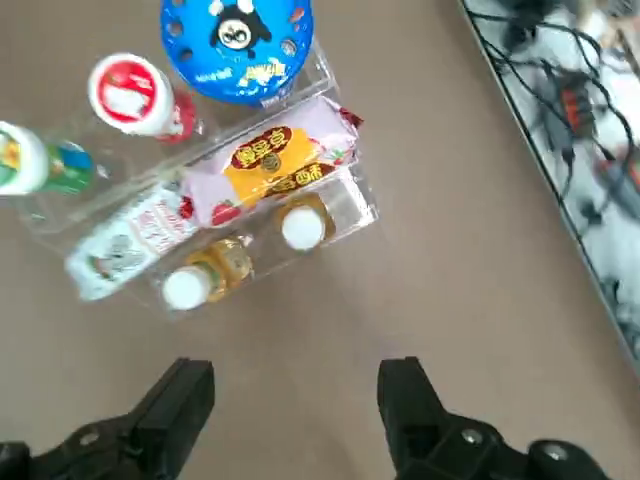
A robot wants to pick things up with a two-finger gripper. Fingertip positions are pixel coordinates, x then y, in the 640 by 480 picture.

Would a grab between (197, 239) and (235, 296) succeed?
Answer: No

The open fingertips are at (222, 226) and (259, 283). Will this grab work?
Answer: No

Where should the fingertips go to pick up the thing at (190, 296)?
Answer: [[182, 255], [217, 303]]

